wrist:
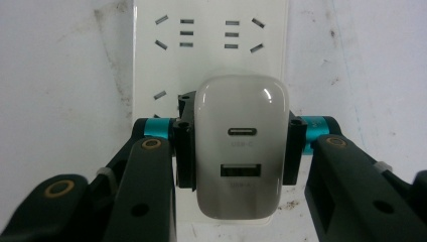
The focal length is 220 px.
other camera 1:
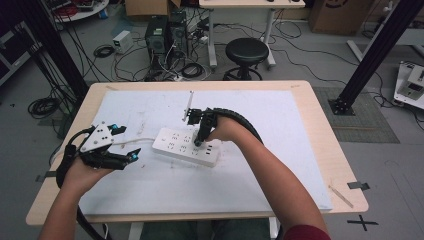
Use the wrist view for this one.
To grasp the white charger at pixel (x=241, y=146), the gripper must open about 0.033 meters.
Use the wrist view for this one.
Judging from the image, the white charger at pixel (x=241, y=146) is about 0.056 meters long.
